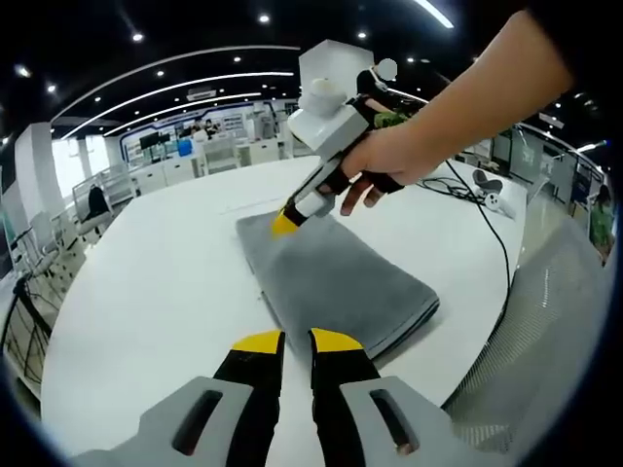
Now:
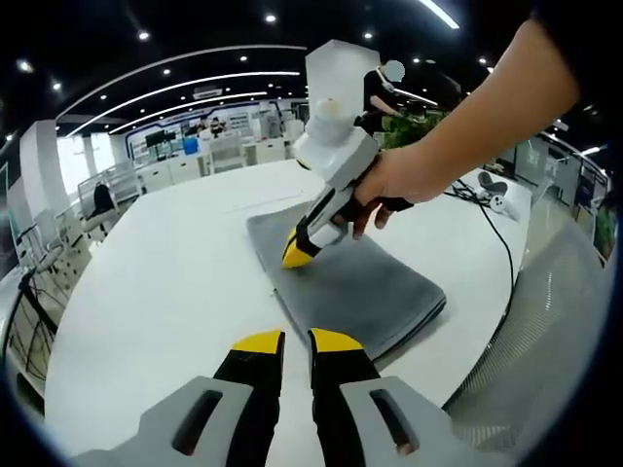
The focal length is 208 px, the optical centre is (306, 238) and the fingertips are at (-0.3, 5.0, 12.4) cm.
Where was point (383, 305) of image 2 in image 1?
[373, 308]
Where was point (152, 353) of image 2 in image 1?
[147, 355]
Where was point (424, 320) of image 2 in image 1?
[417, 323]
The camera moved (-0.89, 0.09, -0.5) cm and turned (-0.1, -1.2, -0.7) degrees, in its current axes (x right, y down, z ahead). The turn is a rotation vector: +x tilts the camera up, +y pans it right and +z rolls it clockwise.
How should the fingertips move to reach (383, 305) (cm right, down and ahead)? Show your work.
Match in image 1: (373, 308)
Lens distortion: small
Corrected for the turn = (373, 308) rotated by (0.1, 1.2, 0.7) degrees = (377, 309)
Parallax in x = 377 − 383 = -6 px, too small to triangulate
Estimated depth ≈ 22.4 cm
Right of the camera ≈ 9.0 cm
Down from the camera ≈ 7.9 cm
From the fingertips = (right, down, depth) − fingertips = (9.0, 7.9, 22.4) − (-0.3, 5.0, 12.4) = (9.3, 2.9, 10.0) cm
Between the fingers? no
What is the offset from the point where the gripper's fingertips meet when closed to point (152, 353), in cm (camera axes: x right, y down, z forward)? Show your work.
Match in image 1: (147, 355)
Lens distortion: too large to triangulate
Estimated depth ≈ 17.1 cm
Right of the camera ≈ -19.0 cm
Down from the camera ≈ 14.1 cm
From the fingertips = (right, down, depth) − fingertips = (-19.0, 14.1, 17.1) − (-0.3, 5.0, 12.4) = (-18.7, 9.1, 4.7) cm
Between the fingers? no
